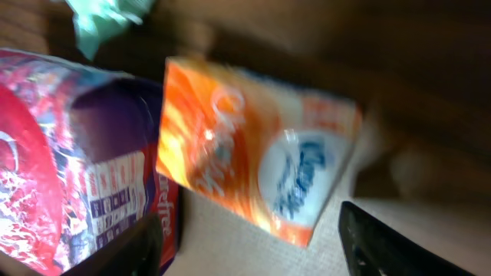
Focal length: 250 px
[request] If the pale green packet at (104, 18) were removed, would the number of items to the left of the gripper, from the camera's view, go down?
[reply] yes
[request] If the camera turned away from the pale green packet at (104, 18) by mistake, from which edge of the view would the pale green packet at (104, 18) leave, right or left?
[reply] left
